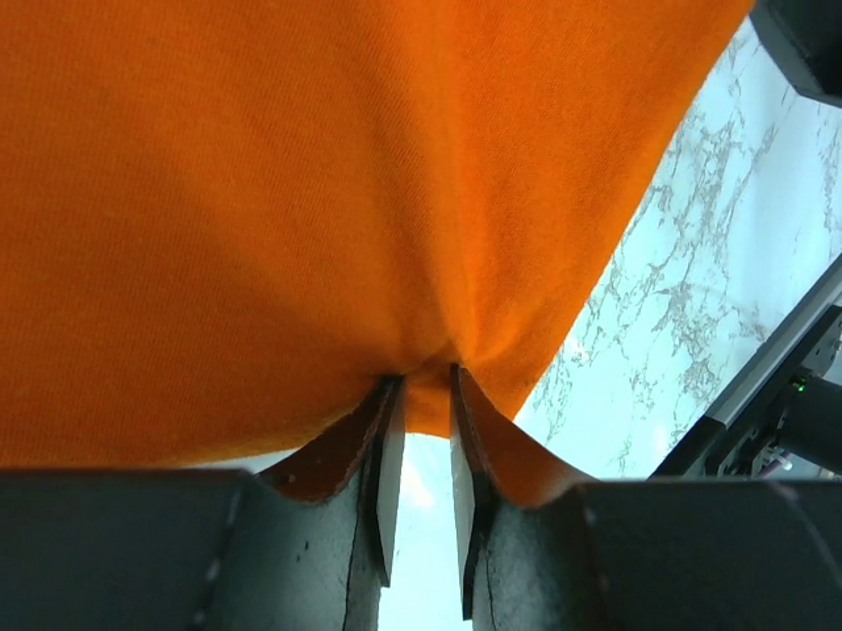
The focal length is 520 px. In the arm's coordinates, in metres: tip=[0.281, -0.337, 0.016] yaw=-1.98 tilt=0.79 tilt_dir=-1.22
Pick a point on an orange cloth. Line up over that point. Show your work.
Orange cloth: at (272, 204)
Spot straight below the gripper: (417, 378)
Error right in the image ≈ -0.037 m
Error up in the image ≈ 0.054 m
Image right, in the arm's axes = (cos(yaw), sin(yaw)) = (cos(-1.98), sin(-1.98)) = (-0.398, -0.917)
Image up, in the arm's axes = (-sin(yaw), cos(yaw)) = (0.917, -0.398)
Move = error right * image right + error up * image up = -0.037 * (-0.398, -0.917) + 0.054 * (0.917, -0.398) = (0.064, 0.012) m
New position = tip + move = (0.281, -0.337) + (0.064, 0.012) = (0.345, -0.325) m
Length of the move = sqrt(0.064^2 + 0.012^2) = 0.065 m
Already lined up (within 0.02 m)? 0.065 >= 0.02, so no
